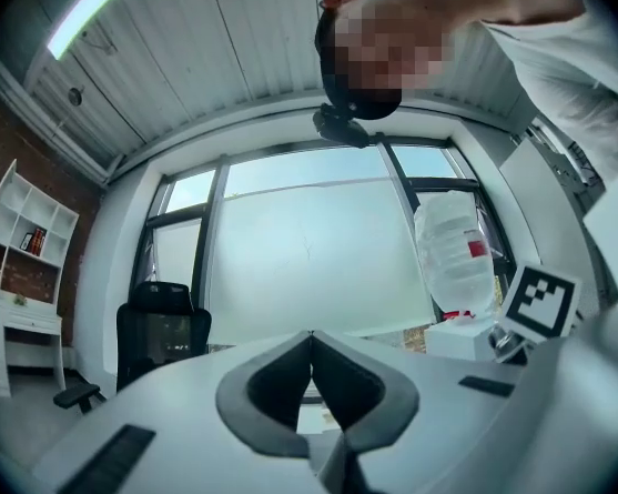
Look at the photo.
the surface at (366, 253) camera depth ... 116 cm.
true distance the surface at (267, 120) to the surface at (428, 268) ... 170 cm.
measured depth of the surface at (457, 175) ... 139 cm.
